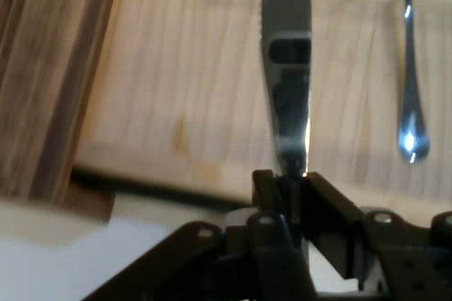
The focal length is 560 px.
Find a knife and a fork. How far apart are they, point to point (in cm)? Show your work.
Knife: pixel (287, 23), depth ≈ 16.5 cm
Fork: pixel (409, 60), depth ≈ 42.9 cm
Offset in the image plane ≈ 13.9 cm
Depth offset = 42.9 - 16.5 = 26.4 cm
Total distance = √(offset in the image plane² + depth offset²) = √(13.9² + 26.4²) = 29.8 cm
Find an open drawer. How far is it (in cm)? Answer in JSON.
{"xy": [173, 97], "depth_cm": 44.2}
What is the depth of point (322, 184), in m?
0.167
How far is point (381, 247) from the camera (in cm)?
11.5
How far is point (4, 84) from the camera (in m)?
0.335
